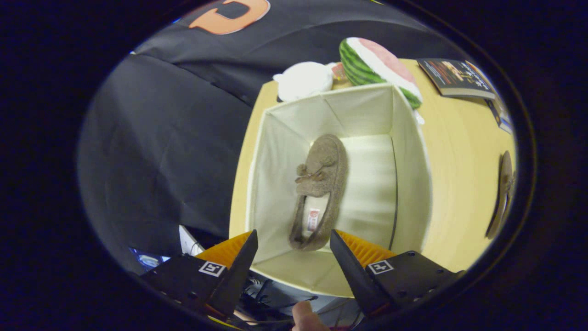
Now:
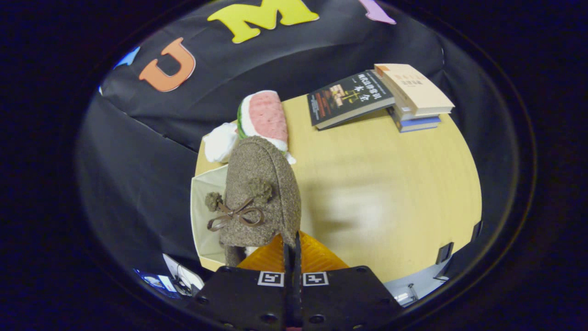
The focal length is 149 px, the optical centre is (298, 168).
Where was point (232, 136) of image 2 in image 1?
[327, 73]
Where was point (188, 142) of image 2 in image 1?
[241, 94]
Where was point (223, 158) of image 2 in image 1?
[313, 98]
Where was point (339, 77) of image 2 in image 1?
[429, 57]
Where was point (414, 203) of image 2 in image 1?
out of view
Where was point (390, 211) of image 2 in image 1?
out of view
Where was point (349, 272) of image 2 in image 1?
on the gripper
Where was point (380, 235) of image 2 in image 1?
out of view
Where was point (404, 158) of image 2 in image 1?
out of view
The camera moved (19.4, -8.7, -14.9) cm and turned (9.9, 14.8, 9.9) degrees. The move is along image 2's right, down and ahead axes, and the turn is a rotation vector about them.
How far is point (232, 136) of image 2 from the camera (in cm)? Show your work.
In image 1: (327, 73)
Lens distortion: too large to triangulate
Depth by eye ≈ 49.5 cm
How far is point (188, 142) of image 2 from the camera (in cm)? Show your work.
In image 1: (241, 94)
Lens distortion: too large to triangulate
Depth by eye ≈ 83.0 cm
